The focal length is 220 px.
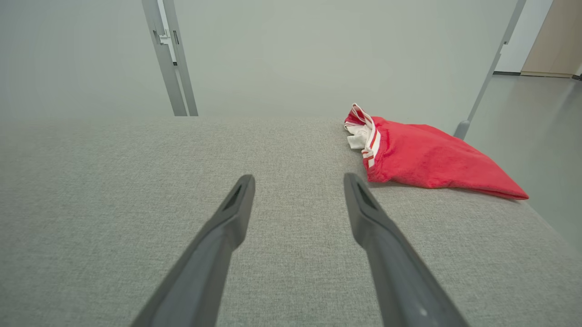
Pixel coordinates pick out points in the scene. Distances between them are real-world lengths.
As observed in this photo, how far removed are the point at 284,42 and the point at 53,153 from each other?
576mm

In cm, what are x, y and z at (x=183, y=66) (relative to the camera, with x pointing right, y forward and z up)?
(-32.1, 67.6, 29.8)

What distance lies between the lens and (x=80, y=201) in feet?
0.778

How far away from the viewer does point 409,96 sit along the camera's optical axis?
74.0 cm

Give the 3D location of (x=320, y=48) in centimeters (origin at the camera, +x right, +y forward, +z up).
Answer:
(9.2, 65.6, 34.0)

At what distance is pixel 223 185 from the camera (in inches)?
10.34

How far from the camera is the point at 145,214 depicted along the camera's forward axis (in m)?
0.225

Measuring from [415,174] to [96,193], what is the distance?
0.372 meters

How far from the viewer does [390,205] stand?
24.9 cm

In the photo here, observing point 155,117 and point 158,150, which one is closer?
point 158,150

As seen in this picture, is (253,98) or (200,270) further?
(253,98)

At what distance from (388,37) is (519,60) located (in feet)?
10.976

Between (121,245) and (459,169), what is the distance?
0.390 m

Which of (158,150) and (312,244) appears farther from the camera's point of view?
(158,150)

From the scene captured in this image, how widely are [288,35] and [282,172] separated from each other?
20.20 inches

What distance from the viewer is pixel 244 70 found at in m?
0.686

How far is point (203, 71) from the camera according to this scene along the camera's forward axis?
687 mm

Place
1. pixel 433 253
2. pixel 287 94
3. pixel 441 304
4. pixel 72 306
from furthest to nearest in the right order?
pixel 287 94 → pixel 433 253 → pixel 72 306 → pixel 441 304

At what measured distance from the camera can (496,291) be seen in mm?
178

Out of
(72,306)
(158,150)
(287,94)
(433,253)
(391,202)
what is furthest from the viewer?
(287,94)

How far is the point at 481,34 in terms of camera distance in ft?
2.081

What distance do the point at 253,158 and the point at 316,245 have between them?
0.152m

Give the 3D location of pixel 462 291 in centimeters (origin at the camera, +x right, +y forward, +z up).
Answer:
(14.2, 17.9, -10.5)
